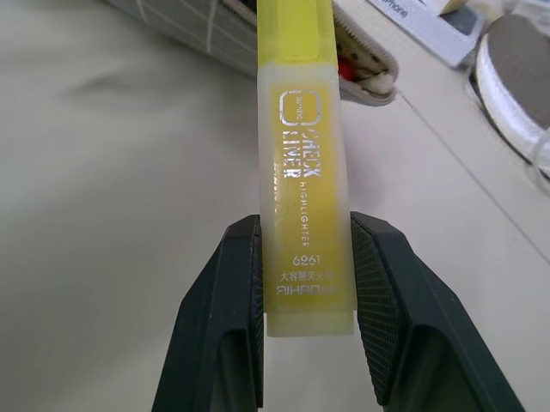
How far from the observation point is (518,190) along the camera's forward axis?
0.302 meters

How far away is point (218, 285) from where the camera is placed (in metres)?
0.066

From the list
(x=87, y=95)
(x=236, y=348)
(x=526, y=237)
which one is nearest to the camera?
(x=236, y=348)

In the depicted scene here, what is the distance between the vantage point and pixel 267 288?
85 mm

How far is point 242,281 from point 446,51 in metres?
0.378

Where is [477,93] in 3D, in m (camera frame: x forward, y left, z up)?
(0.337, -0.209, 0.113)

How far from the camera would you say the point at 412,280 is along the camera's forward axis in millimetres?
64

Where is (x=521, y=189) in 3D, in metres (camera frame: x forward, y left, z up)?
(0.305, -0.229, 0.014)

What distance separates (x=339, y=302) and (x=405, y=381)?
24 millimetres

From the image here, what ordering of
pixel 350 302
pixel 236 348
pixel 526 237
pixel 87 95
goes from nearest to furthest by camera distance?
pixel 236 348
pixel 350 302
pixel 87 95
pixel 526 237

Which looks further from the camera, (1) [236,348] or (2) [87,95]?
(2) [87,95]

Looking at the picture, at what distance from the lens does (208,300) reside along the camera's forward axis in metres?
0.064

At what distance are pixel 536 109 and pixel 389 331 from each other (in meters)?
0.349

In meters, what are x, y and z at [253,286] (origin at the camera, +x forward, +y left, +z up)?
(0.066, 0.003, -0.016)

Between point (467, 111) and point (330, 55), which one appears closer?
point (330, 55)

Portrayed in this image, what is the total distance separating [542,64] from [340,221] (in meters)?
0.353

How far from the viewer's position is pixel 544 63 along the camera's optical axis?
31.3cm

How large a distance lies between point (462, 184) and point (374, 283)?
0.245 m

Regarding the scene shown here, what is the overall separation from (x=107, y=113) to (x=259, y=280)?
0.145 m

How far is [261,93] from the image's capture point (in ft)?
0.322

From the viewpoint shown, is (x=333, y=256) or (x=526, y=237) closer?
(x=333, y=256)

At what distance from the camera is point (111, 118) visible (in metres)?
0.175

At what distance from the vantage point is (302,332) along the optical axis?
8.4cm
